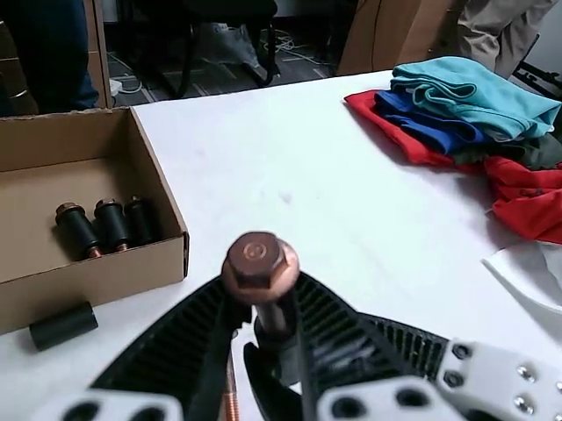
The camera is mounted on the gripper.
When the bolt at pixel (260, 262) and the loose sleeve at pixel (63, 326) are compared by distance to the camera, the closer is the bolt.
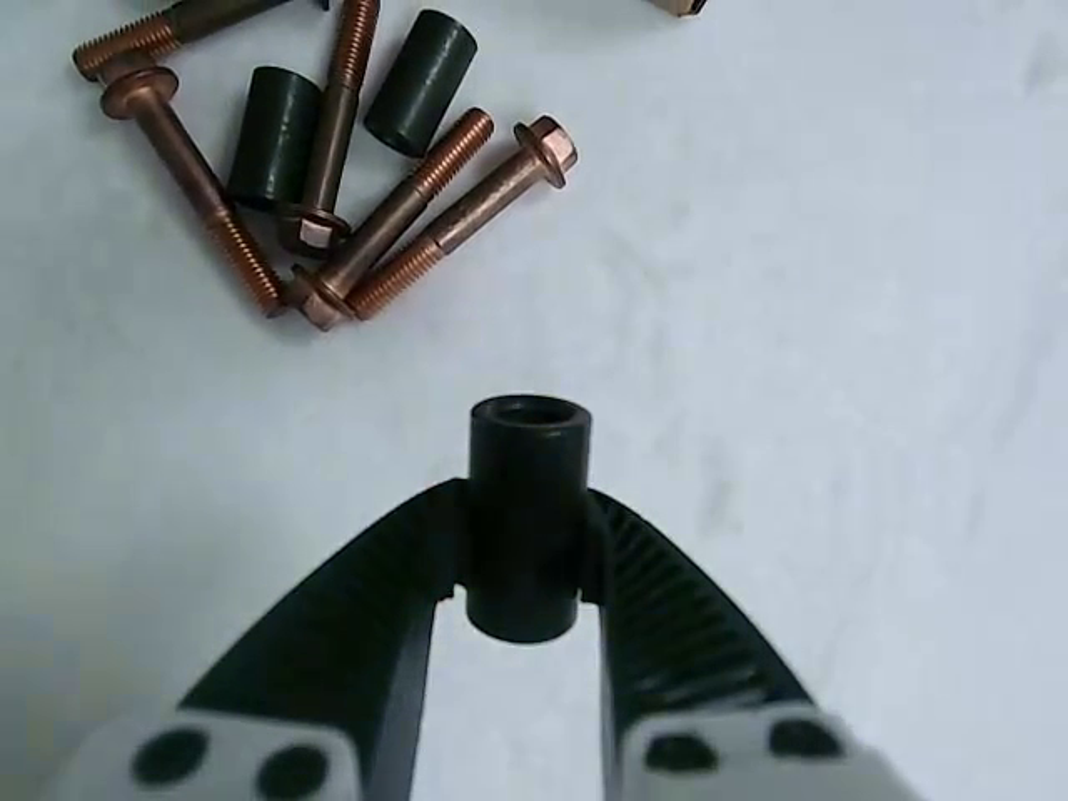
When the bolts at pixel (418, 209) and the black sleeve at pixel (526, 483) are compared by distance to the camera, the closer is the black sleeve.
